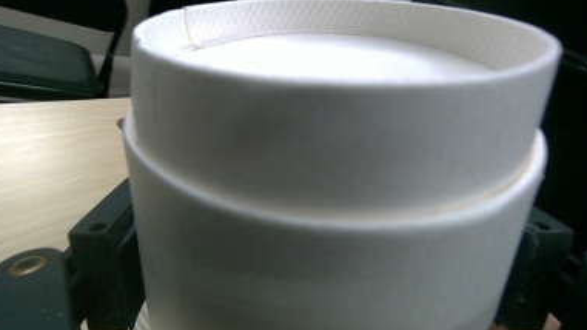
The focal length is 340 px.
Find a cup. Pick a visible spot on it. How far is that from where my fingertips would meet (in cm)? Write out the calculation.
Where the fingertips would meet: pixel (296, 182), depth ≈ 11.4 cm
Cup: pixel (335, 178), depth ≈ 4.3 cm
Forward = object depth - fingertip depth = 4.3 - 11.4 = -7.1 cm
Right of the fingertips ≈ -0.1 cm
Down from the fingertips ≈ -0.5 cm
Distance = √(forward² + right² + down²) = √((-7.1)² + (-0.1)² + (-0.5)²) = 7.1 cm
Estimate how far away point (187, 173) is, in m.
0.050
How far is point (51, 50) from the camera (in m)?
1.119
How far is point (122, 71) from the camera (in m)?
1.734
